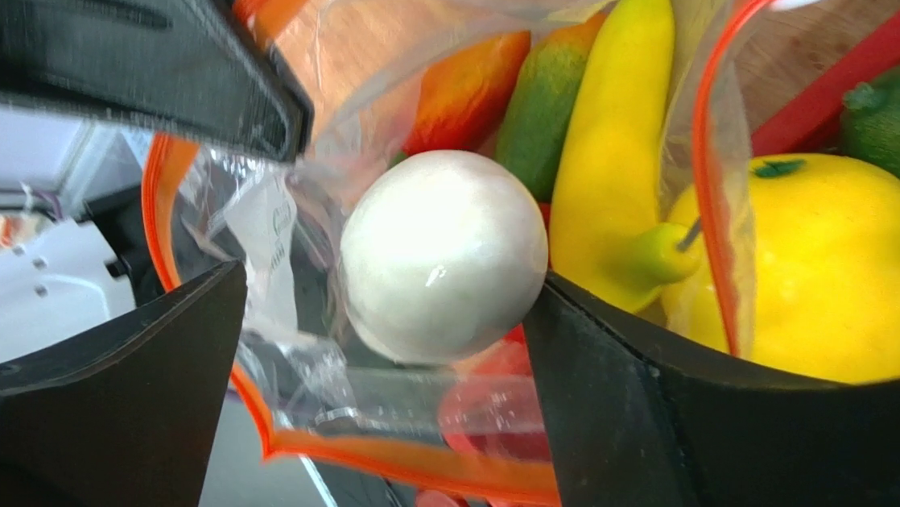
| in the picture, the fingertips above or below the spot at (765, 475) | above |
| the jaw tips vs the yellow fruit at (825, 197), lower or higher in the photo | lower |
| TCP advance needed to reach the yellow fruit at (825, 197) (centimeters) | 2.0 |
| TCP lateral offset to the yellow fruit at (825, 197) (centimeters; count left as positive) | -13.3 |
